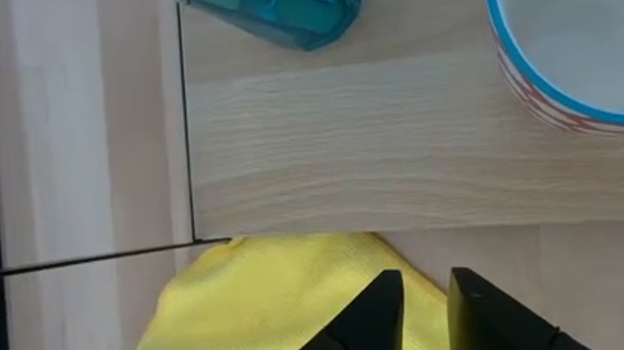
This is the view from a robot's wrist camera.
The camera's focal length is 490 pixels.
### How much space is there between your fingertips and the yellow cloth near 275,323, in cm?
21.1 cm

